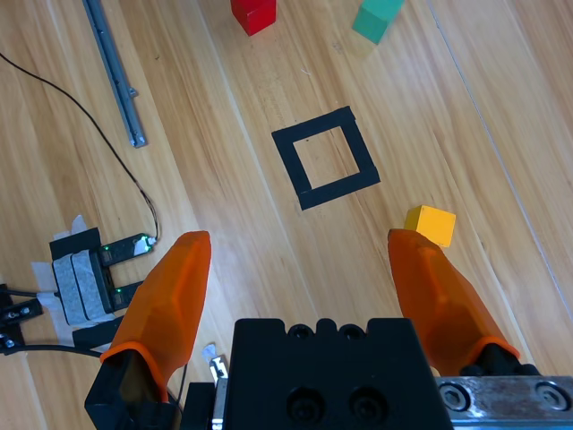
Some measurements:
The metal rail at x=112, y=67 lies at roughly 408 mm from the camera.
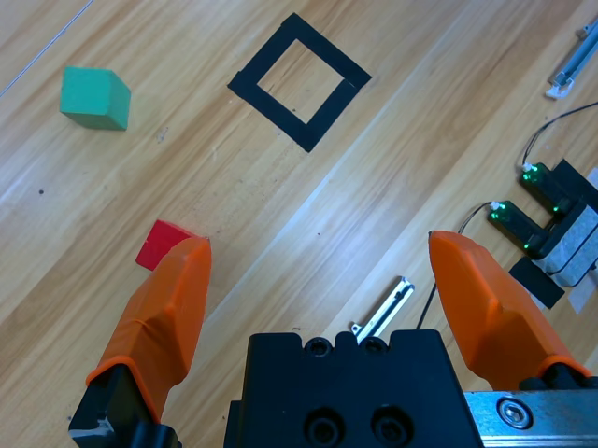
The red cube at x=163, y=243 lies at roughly 302 mm from the camera.
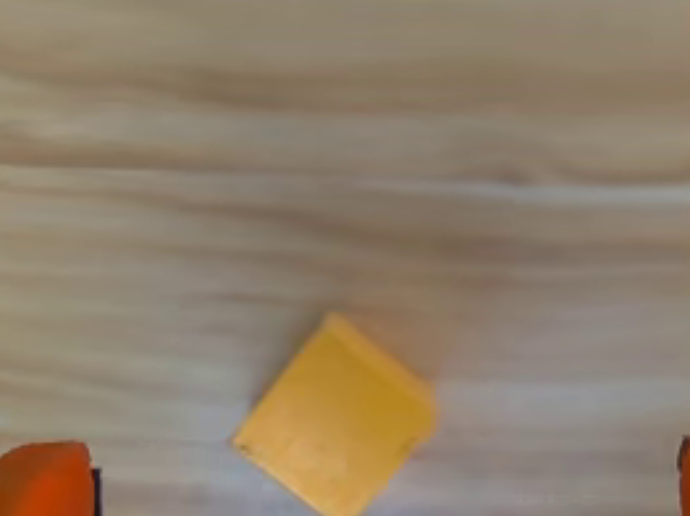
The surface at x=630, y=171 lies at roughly 293 mm from the camera.
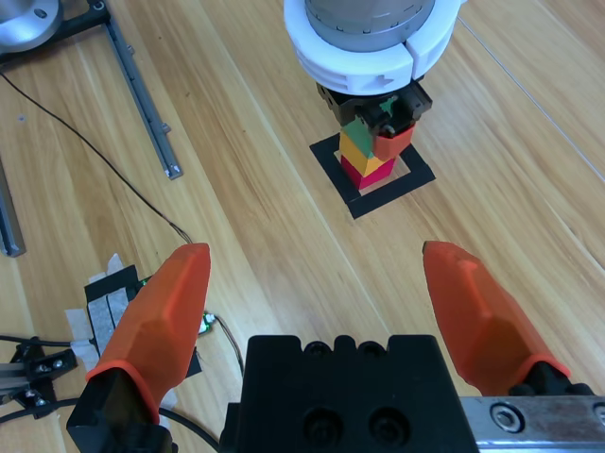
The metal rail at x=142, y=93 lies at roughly 443 mm from the camera.
